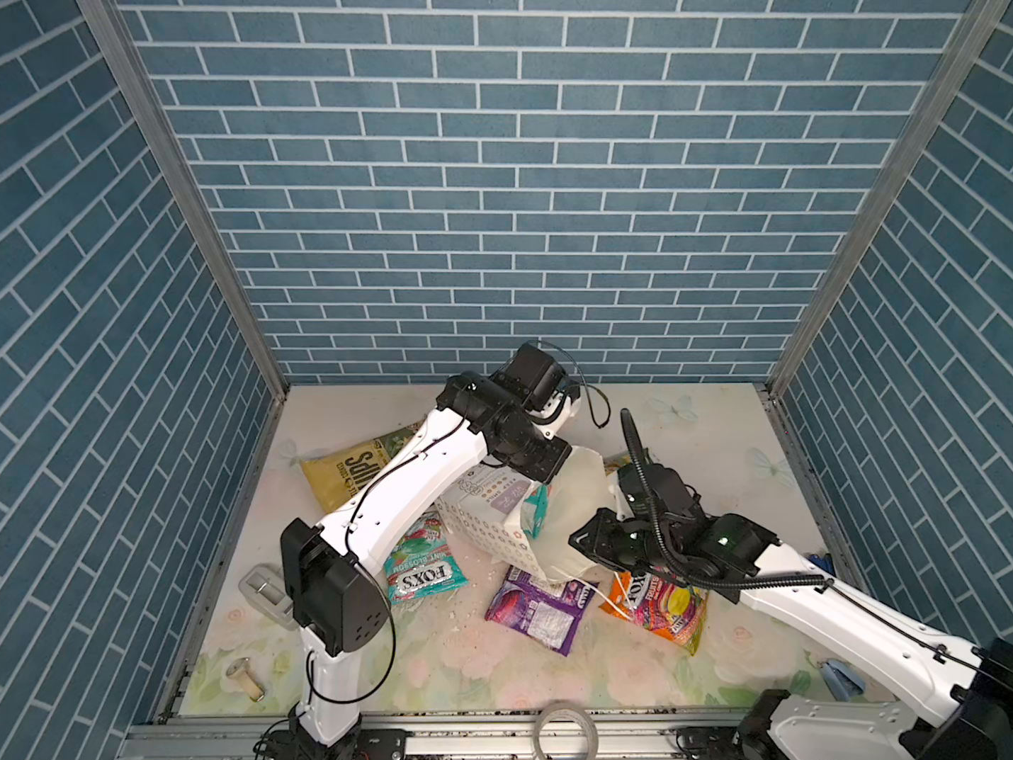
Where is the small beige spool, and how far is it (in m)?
(238, 668), 0.815 m
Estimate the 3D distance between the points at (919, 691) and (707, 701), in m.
0.43
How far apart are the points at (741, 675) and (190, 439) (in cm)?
101.3
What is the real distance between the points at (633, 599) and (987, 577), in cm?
48.5
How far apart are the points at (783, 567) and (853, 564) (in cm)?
64.0
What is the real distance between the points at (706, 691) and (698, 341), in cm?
72.1
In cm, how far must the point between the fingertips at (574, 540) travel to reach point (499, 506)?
12.7
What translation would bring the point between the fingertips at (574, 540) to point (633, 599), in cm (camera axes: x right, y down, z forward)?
11.1, 11.9, 9.9
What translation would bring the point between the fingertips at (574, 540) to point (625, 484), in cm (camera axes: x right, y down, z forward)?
3.9, -10.0, -16.2
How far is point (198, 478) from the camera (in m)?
0.95
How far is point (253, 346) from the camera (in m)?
1.15
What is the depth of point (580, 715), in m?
0.77
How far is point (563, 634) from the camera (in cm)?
84.5
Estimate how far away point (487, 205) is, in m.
0.93
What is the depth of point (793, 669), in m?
0.84
